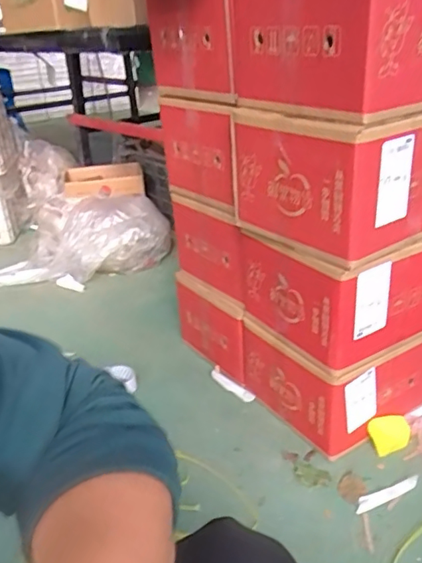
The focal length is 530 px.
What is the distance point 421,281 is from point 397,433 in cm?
31.7

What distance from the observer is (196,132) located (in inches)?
45.30

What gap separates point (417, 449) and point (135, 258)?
3.815 ft

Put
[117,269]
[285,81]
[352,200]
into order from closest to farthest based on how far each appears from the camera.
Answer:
1. [352,200]
2. [285,81]
3. [117,269]

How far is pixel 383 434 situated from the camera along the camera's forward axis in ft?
3.440

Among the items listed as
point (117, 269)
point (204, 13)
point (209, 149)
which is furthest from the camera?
point (117, 269)

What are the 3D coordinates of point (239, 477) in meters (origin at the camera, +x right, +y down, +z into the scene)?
(0.058, 0.394, 1.035)

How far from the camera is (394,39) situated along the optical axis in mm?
733

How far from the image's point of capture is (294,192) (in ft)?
2.912

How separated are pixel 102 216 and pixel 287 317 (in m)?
1.070

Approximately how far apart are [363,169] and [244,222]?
31.4 cm

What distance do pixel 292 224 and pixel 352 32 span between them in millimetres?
302

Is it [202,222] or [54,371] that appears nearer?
[54,371]

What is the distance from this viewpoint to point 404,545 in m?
0.862

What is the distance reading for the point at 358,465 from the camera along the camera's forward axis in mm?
1024

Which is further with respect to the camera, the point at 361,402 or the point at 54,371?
the point at 361,402

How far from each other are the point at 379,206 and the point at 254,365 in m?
0.480

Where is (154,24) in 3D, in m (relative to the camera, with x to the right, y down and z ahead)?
(-0.117, -0.533, 1.165)

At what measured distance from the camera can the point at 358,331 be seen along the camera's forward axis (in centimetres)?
91.8

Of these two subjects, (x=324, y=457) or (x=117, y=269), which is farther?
(x=117, y=269)

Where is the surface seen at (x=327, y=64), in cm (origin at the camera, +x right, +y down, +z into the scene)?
(17.1, -31.6, 80.5)

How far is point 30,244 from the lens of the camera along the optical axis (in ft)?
6.963

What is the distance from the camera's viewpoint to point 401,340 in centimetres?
100.4
